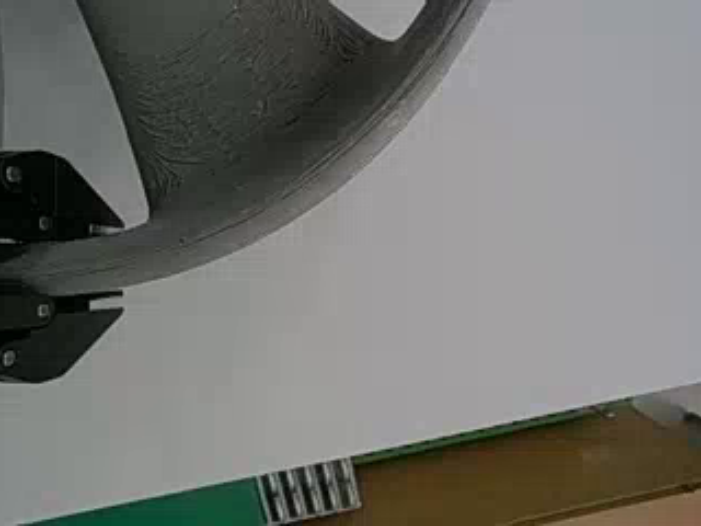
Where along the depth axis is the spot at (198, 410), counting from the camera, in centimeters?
26.0
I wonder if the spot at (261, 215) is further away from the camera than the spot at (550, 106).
No.
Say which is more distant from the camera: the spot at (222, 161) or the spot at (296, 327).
spot at (296, 327)
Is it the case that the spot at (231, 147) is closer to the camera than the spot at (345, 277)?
Yes.
